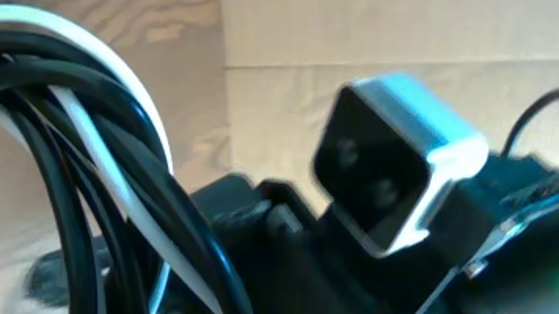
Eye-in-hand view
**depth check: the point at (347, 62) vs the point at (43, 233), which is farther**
the point at (347, 62)

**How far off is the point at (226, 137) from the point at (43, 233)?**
500 mm

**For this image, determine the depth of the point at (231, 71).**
924 mm

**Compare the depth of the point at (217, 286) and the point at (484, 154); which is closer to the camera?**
the point at (217, 286)

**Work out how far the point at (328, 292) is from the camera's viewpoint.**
166 mm

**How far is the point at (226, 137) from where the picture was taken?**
944 mm

